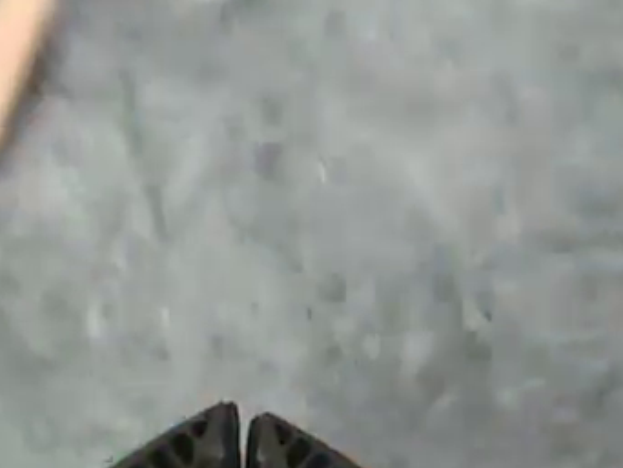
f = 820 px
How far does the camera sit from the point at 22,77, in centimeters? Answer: ~17.1 cm
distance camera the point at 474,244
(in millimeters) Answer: ~191 mm
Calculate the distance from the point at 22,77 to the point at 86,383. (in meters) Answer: ~0.065 m
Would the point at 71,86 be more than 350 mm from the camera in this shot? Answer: no
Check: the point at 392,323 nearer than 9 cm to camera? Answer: no
